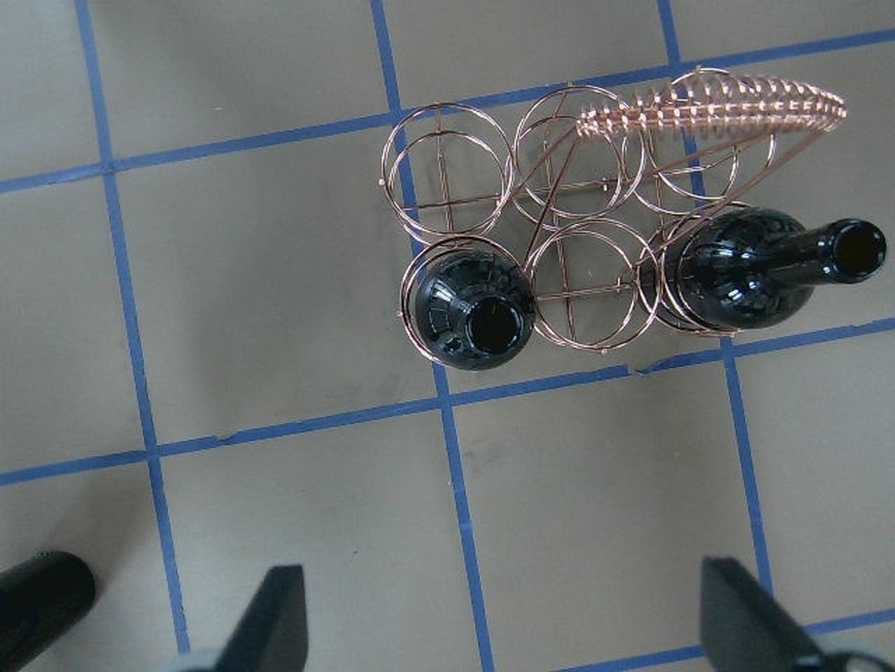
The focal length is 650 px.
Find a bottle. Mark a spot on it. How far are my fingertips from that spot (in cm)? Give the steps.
Where the fingertips would meet: pixel (498, 570), depth ≈ 16.0 cm
Bottle: pixel (473, 307), depth ≈ 28.1 cm
Forward = object depth − fingertip depth = 28.1 − 16.0 = 12.1 cm
Right of the fingertips ≈ -0.2 cm
Down from the fingertips ≈ -7.0 cm
Distance = √(forward² + right² + down²) = √(12.1² + (-0.2)² + (-7.0)²) = 14.0 cm
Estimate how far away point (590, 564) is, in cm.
53.5
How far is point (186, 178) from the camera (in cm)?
53.7
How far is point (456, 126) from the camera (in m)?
0.538
